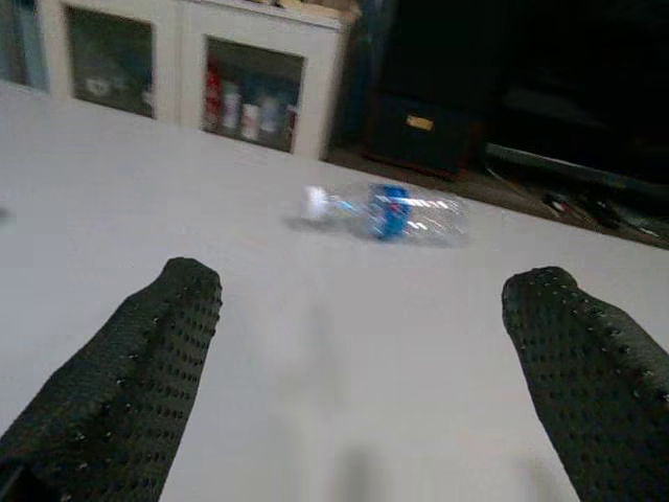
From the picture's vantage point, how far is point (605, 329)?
7.1 centimetres

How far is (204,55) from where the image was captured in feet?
3.183

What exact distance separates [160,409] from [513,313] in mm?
77

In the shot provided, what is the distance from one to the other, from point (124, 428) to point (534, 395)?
80 mm

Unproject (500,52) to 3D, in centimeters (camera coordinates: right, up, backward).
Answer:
(34.8, 38.9, -86.8)

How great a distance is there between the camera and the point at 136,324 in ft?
0.227

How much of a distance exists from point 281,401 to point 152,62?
104.5 centimetres

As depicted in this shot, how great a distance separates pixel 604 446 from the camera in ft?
0.227

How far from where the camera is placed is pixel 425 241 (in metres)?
0.406

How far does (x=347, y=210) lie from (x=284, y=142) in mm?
705

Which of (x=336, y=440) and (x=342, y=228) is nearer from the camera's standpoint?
(x=336, y=440)

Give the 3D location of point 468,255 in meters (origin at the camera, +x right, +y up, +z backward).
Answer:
(0.127, -0.012, -0.389)

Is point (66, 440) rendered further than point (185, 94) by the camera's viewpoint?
No

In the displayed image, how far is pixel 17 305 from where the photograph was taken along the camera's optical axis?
0.770ft

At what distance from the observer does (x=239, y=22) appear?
3.019 feet

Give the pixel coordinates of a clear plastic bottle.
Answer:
(392, 212)

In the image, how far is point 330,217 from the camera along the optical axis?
0.393 m

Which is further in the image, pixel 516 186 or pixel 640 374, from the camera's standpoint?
pixel 516 186
